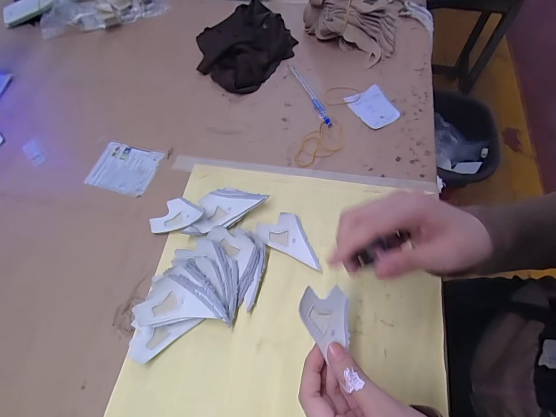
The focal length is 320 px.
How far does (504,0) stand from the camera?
979 millimetres

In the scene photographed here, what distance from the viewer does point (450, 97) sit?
1.057 meters

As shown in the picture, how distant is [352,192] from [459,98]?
0.875 metres

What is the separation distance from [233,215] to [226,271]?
0.235 ft

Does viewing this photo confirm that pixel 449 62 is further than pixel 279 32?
Yes

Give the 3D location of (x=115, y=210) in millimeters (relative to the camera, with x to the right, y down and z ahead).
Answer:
(-207, 3, 408)

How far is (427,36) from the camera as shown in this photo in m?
0.530

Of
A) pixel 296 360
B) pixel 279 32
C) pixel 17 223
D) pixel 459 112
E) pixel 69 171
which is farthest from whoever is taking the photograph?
pixel 459 112

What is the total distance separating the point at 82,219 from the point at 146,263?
106 mm

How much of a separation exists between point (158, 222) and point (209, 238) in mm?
83

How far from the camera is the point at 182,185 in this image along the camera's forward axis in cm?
42.0

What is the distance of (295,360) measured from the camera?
320mm

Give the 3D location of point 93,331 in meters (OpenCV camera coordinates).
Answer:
(-0.197, 0.131, 0.343)

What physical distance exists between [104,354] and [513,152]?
1545 mm

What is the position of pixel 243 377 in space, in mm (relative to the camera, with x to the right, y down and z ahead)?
(-34, 167, 317)

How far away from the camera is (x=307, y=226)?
0.391 m

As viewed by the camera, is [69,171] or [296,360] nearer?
[296,360]

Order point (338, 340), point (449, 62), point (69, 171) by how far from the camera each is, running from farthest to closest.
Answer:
point (449, 62)
point (69, 171)
point (338, 340)

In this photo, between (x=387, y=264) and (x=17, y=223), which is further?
(x=17, y=223)

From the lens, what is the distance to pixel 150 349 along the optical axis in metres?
0.325

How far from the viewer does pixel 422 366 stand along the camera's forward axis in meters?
0.311

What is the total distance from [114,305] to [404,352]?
1.016 ft

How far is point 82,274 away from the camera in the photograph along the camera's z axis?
36.8 cm
